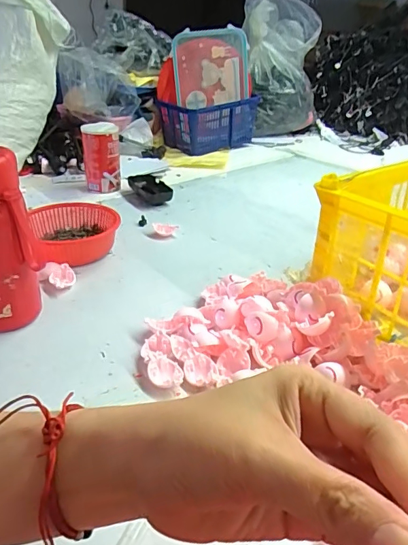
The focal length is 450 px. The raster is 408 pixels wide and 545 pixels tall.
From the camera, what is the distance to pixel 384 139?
1174 mm

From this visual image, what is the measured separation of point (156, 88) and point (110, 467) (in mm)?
1014

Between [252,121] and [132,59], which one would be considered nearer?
[132,59]

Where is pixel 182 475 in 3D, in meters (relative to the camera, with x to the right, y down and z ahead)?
(-0.008, 0.076, 0.171)

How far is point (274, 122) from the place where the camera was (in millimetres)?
1203

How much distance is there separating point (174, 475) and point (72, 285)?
40.2 centimetres

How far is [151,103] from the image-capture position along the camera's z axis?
1070 mm

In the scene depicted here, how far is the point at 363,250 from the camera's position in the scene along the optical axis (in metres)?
0.45

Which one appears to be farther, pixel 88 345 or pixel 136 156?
pixel 136 156

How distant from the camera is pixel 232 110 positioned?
3.445 feet

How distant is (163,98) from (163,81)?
0.04m

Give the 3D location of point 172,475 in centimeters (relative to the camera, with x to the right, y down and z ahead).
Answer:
(-1.2, 7.7, 17.3)

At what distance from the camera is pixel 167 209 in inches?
30.46

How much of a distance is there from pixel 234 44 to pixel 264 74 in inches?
7.14

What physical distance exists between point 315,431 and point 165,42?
110.7 centimetres

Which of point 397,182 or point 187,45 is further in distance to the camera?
point 187,45

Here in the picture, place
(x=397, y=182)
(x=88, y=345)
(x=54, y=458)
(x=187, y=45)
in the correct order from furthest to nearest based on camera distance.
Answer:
1. (x=187, y=45)
2. (x=397, y=182)
3. (x=88, y=345)
4. (x=54, y=458)

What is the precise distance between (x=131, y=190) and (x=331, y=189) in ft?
1.53

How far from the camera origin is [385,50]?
1.29 metres

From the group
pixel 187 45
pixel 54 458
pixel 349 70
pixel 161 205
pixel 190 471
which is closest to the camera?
pixel 190 471

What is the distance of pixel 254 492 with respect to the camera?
16.2cm

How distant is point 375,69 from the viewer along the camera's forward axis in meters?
1.24

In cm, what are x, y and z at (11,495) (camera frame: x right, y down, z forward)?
(-8.5, 9.9, 20.2)
